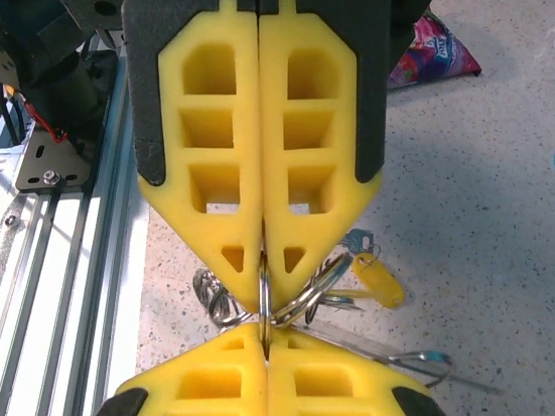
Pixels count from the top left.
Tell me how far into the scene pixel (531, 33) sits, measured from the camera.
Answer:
48.7 centimeters.
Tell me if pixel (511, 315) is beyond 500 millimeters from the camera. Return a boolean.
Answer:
False
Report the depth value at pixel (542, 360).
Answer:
28.5 centimeters.
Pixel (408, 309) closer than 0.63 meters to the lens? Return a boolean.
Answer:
True
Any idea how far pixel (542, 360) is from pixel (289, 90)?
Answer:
30.0 centimeters.
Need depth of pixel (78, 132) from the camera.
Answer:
37.9 centimeters.
